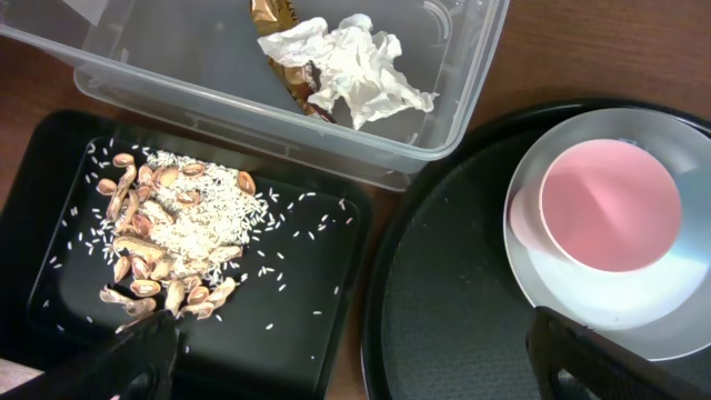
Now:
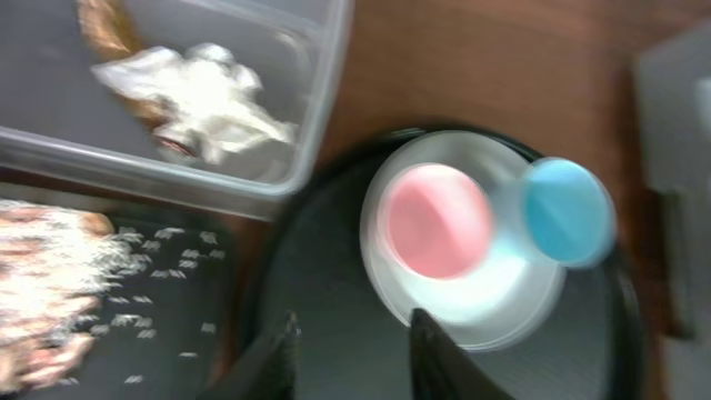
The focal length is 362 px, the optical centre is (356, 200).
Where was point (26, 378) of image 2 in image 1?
[191, 308]
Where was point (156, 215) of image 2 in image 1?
[298, 178]
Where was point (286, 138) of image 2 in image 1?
[426, 106]
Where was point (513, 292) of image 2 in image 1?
[686, 306]
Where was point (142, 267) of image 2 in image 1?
[284, 226]
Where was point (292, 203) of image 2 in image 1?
[427, 178]
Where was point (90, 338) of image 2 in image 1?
[234, 283]
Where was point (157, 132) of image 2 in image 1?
[305, 99]
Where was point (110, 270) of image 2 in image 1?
[256, 225]
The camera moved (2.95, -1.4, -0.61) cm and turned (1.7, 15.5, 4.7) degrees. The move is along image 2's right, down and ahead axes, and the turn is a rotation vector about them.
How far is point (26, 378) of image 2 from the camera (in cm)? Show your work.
Same point in image 1: (191, 308)
Lens distortion: small
Corrected for the turn = (191, 308) rotated by (-1.7, -15.5, -4.7) degrees = (62, 361)
Parallax in x = 62 - 26 = 36 px
Pixels from centre = 62 - 356 = -294 px
Depth = (focal length * move right - pixels from centre * move ahead) / parallax = (362 * 2.95 - (-294) * (-0.61)) / 36 = (1067.9 - 179.34) / 36 = 888.56 / 36 = 24.7 cm
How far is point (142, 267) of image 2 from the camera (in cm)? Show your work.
Same point in image 1: (284, 226)
Lens distortion: small
Corrected for the turn = (284, 226) rotated by (-1.7, -15.5, -4.7) degrees = (176, 251)
Parallax in x = 176 - 142 = 34 px
Pixels from centre = 176 - 356 = -180 px
Depth = (focal length * move right - pixels from centre * move ahead) / parallax = (362 * 2.95 - (-180) * (-0.61)) / 34 = (1067.9 - 109.8) / 34 = 958.1 / 34 = 28.2 cm
